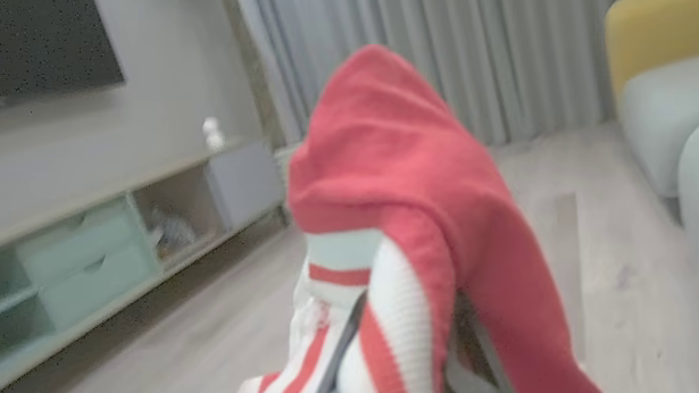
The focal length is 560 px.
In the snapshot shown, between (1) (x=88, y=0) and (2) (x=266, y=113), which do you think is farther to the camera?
(2) (x=266, y=113)

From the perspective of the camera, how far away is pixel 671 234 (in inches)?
58.68

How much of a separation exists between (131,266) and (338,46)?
7.123ft

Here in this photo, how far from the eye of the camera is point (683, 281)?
4.030 ft

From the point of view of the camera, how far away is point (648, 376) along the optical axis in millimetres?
958

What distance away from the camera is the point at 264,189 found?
2799mm

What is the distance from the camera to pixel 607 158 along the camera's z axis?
8.080 ft

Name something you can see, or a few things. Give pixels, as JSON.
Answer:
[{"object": "garment", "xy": [413, 157]}]

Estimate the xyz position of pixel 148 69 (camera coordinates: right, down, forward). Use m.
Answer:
(-0.934, -0.587, 2.798)

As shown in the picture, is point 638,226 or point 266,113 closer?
point 638,226

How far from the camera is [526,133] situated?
3426mm

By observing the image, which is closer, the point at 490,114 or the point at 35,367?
the point at 35,367

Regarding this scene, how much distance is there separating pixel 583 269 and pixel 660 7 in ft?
4.892

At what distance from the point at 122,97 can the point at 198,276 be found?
856 millimetres

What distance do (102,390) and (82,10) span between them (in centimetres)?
154.0

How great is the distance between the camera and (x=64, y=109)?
7.666 ft

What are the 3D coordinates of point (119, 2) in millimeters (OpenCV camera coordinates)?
(-1028, -869, 2729)

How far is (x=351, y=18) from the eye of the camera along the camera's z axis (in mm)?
3629
